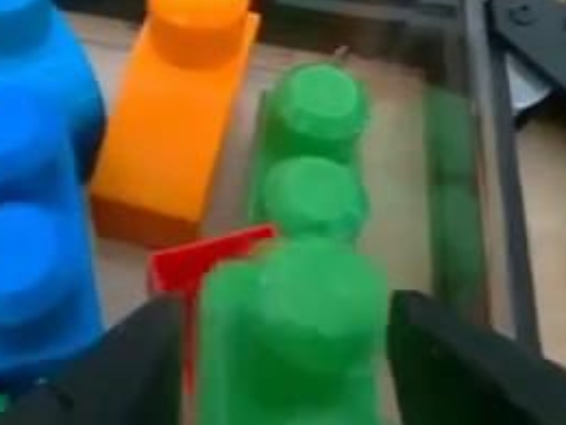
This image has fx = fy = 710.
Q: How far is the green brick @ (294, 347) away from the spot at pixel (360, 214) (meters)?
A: ~0.072 meters
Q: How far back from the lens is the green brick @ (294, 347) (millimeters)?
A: ~114 millimeters
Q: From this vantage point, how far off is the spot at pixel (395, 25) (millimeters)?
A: ~244 millimeters
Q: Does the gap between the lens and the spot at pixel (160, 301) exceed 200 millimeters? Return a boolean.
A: false
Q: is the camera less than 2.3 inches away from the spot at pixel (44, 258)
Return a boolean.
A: false
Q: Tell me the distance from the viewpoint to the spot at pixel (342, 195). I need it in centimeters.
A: ~17.8 centimeters
